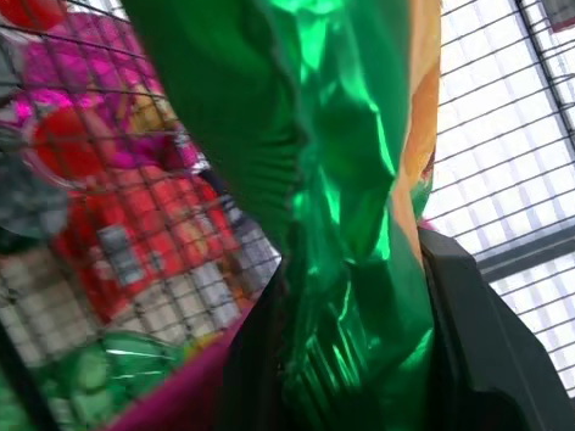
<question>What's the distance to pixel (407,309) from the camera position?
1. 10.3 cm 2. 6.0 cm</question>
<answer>2</answer>
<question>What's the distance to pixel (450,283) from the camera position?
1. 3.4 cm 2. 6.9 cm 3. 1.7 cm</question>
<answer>2</answer>
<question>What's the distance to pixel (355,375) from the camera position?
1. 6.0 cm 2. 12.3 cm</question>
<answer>1</answer>
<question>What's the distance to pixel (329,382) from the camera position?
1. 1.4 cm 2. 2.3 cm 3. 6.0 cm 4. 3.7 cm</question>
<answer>3</answer>
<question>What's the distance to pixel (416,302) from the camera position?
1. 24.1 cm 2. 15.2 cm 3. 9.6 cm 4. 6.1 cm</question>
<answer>4</answer>
